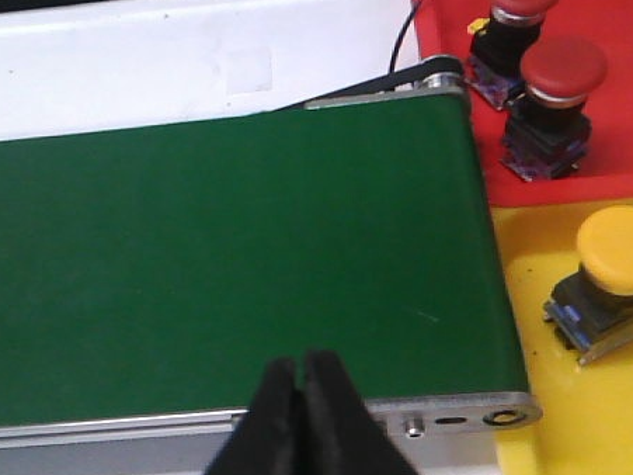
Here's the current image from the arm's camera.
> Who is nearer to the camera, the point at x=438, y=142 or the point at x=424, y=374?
point at x=424, y=374
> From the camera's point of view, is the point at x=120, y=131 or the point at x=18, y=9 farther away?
point at x=18, y=9
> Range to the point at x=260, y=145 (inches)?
12.8
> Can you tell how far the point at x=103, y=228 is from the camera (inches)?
12.2
